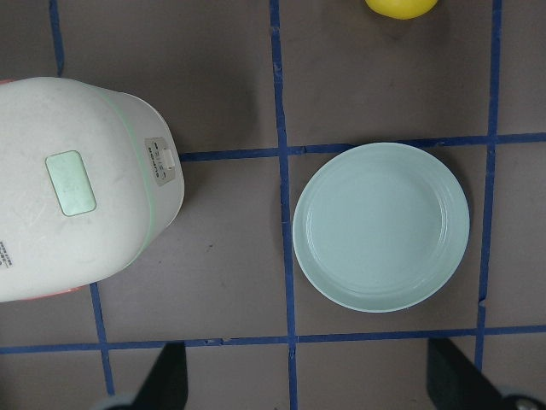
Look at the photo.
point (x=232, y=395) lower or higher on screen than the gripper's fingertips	lower
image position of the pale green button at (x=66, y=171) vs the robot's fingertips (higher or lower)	higher
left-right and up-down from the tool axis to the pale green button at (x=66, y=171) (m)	left by 0.162 / up by 0.071
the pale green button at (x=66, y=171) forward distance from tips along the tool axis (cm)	13.0
